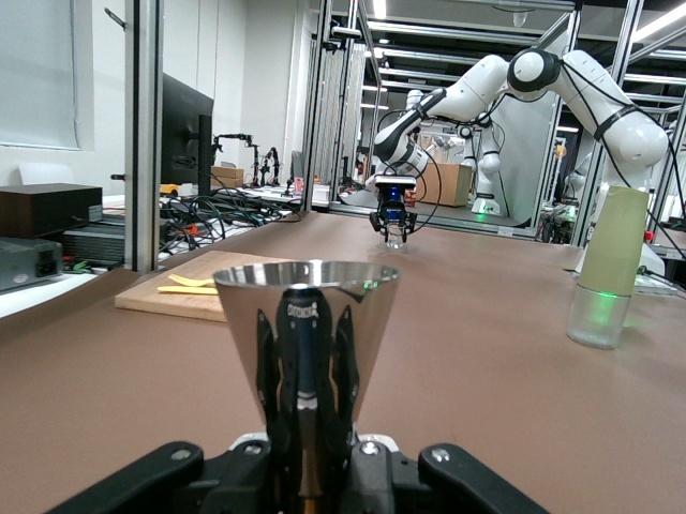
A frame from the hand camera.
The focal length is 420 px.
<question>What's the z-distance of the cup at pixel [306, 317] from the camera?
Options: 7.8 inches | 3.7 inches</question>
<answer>3.7 inches</answer>
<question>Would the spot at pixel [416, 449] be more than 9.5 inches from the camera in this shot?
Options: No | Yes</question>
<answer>Yes</answer>
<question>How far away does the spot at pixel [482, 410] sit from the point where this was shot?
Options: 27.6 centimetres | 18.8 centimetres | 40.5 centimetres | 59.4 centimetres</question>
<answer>40.5 centimetres</answer>
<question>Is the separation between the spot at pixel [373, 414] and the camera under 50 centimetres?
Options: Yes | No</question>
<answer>Yes</answer>
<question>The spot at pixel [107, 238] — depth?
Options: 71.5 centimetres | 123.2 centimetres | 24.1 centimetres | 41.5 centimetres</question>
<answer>71.5 centimetres</answer>
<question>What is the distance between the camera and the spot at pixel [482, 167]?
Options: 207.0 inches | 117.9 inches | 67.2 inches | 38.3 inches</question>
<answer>117.9 inches</answer>
